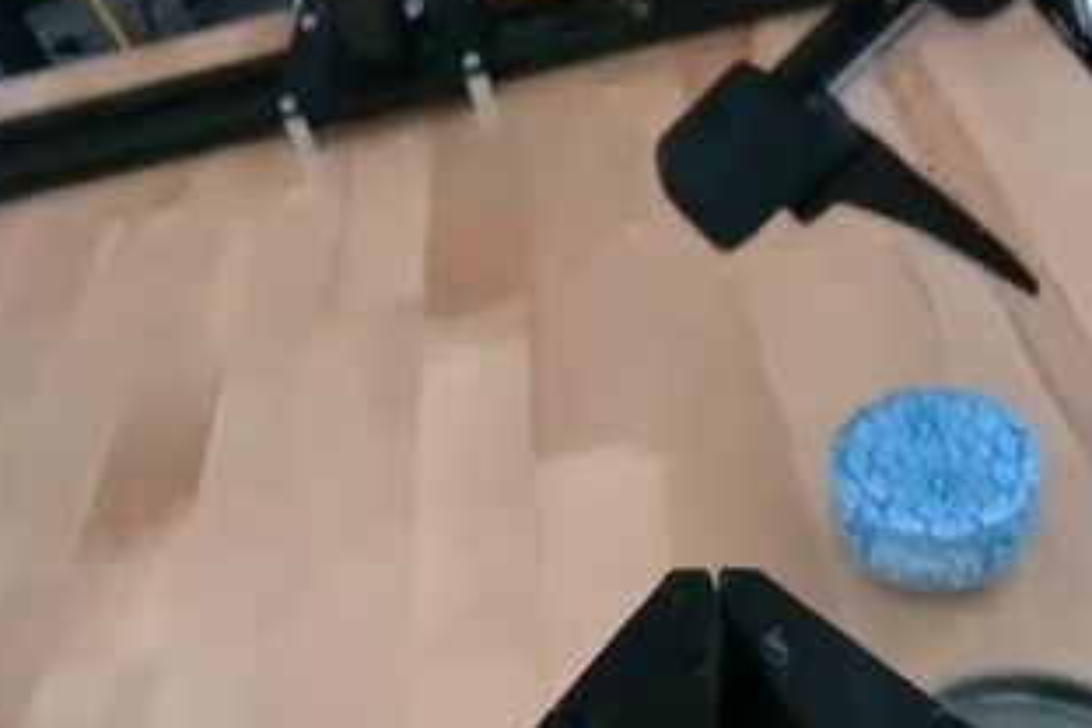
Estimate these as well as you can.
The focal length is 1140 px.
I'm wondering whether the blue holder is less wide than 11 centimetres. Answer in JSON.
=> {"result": true}
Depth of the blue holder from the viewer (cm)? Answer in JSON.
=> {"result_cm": 35.0}
